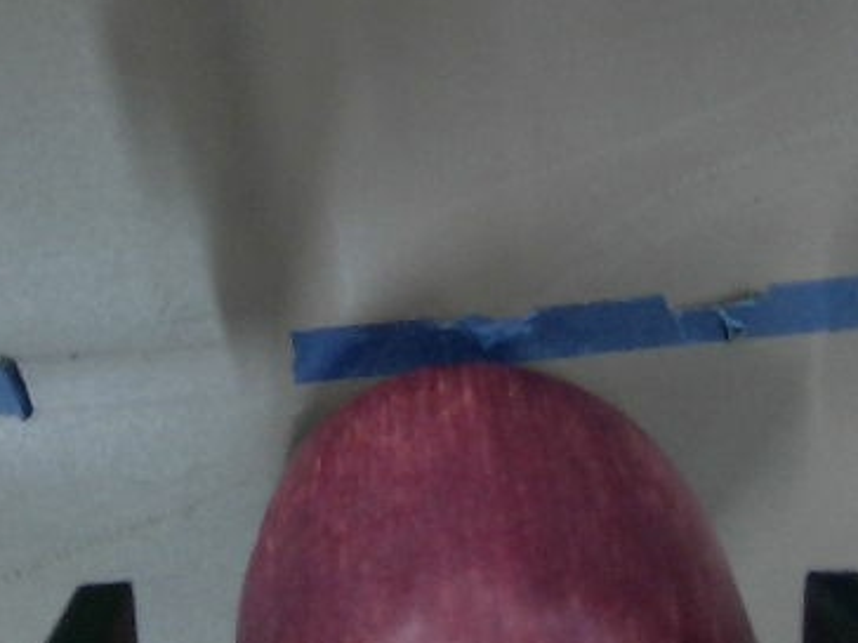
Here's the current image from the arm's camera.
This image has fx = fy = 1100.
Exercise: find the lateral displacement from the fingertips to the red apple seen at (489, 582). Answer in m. About 0.001 m right.
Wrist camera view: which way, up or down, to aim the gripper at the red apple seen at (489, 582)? I'd say up.
